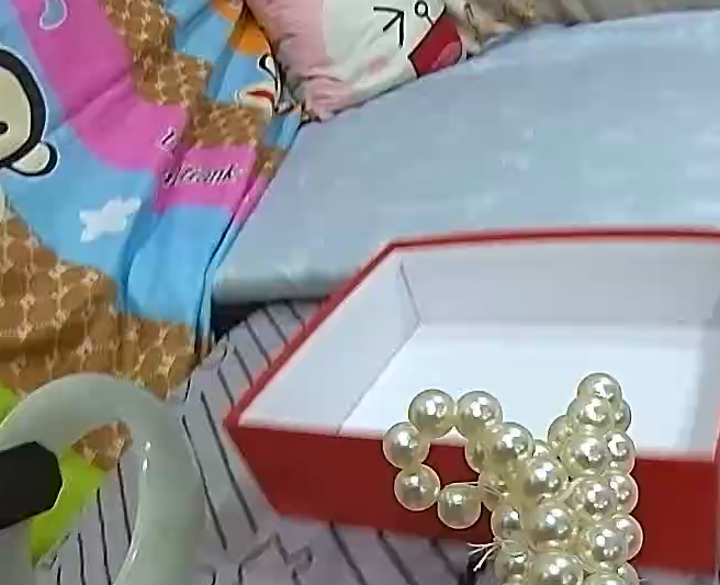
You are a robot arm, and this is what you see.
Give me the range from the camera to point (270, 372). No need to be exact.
35cm
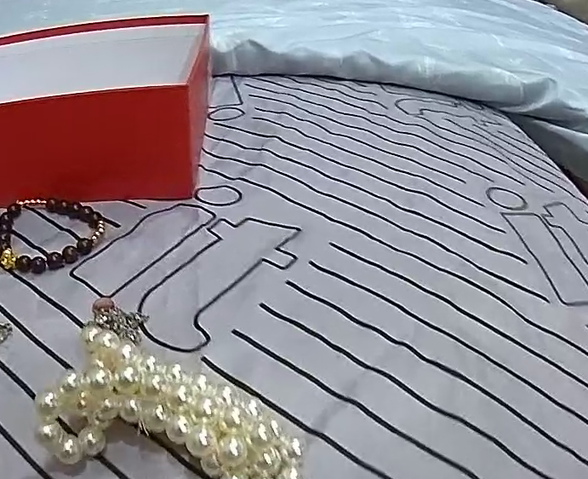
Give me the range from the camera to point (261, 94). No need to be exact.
42cm
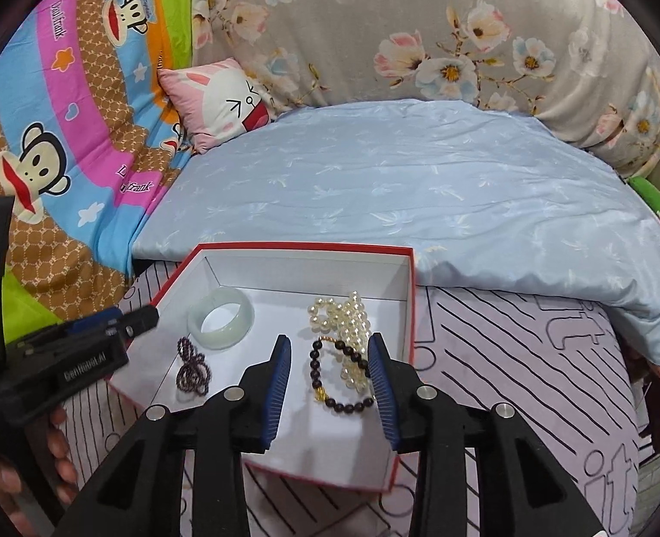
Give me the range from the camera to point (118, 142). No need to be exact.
46cm
